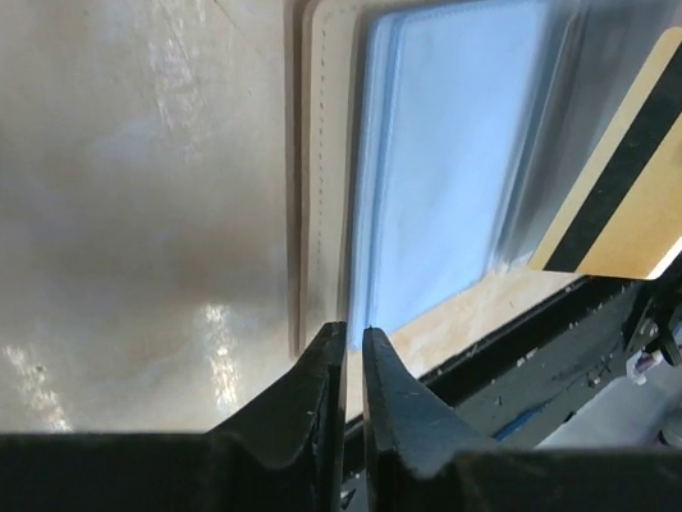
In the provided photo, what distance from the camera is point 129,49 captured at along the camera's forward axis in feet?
0.310

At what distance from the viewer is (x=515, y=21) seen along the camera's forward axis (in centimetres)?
14.1

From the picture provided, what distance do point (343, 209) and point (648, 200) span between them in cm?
10.2

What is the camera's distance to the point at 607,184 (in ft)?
0.560

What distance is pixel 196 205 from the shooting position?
4.66 inches

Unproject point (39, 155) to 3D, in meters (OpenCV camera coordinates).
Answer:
(-0.051, -0.017, 0.094)

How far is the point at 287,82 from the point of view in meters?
0.117

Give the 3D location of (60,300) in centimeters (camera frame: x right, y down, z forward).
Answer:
(-5.5, 0.9, 11.0)

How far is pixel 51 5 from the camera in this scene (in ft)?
0.277

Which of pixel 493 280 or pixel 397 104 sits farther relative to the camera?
pixel 493 280

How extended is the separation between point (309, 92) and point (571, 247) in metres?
0.114

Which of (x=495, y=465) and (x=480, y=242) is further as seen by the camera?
(x=480, y=242)

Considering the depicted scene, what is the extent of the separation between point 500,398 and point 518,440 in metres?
0.069

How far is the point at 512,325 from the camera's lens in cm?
27.6

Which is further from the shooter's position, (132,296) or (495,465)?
(132,296)

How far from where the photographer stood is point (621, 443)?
0.605 m

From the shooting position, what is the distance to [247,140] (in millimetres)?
118

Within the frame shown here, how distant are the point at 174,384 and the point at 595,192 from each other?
0.451 feet

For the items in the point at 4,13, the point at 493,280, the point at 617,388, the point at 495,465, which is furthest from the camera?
the point at 617,388

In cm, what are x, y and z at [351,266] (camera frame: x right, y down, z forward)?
(0.3, 0.3, 15.3)

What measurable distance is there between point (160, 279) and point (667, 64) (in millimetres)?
139

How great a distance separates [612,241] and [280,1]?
0.453ft

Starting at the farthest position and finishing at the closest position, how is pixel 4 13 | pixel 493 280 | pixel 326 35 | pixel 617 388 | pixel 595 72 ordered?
pixel 617 388
pixel 493 280
pixel 595 72
pixel 326 35
pixel 4 13
